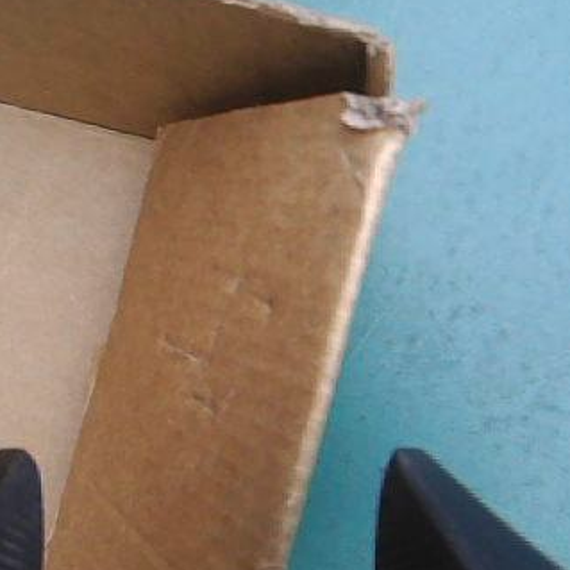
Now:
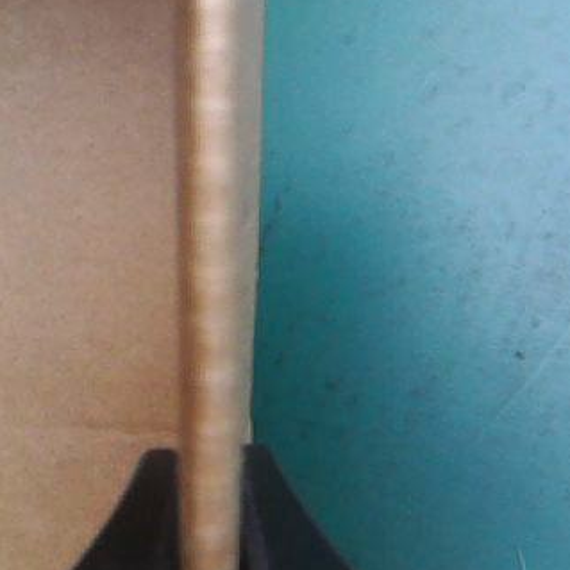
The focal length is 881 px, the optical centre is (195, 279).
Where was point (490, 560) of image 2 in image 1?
out of view
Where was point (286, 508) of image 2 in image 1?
on the gripper
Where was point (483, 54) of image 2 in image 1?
hidden
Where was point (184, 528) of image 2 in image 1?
on the gripper
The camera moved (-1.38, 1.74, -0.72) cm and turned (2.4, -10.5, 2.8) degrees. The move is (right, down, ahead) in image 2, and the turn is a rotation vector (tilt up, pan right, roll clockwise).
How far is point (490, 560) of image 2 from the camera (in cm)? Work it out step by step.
Same point in image 1: out of view, so can't triangulate
Estimated depth: about 23.6 cm
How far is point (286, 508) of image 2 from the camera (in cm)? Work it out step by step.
Same point in image 1: it moves with the camera, so can't triangulate
Estimated depth: about 10.0 cm
